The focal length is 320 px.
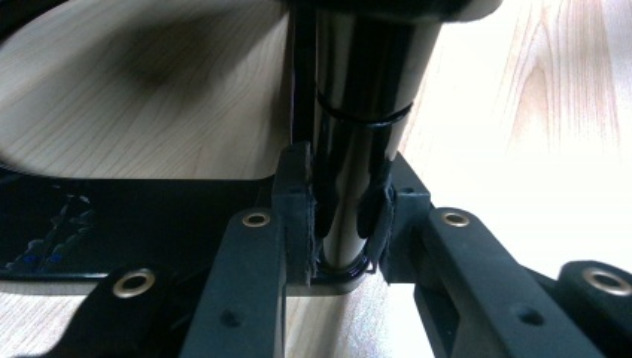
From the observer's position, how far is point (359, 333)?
0.103 metres

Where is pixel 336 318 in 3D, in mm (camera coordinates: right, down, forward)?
(6, 45, 105)

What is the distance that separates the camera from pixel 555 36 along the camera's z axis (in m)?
0.202

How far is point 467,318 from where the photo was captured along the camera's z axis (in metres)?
0.056

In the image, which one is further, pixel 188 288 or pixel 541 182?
pixel 541 182

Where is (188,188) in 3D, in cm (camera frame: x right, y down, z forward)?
(-4.3, 0.3, 10.9)

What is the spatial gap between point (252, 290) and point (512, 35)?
0.744 ft

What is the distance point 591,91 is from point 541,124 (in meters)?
0.045

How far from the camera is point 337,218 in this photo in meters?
0.084

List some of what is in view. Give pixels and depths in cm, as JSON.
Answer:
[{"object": "glossy black post", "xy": [365, 90], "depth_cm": 5.7}]

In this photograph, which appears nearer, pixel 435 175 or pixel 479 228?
pixel 479 228

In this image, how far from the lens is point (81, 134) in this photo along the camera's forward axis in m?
0.146

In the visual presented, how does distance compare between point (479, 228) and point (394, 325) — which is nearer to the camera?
point (479, 228)

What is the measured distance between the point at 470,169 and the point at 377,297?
7.3 cm

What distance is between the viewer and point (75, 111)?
15.4 cm

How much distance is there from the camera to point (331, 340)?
0.101m

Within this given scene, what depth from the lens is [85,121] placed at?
0.151 meters

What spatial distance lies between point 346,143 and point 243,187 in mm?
53
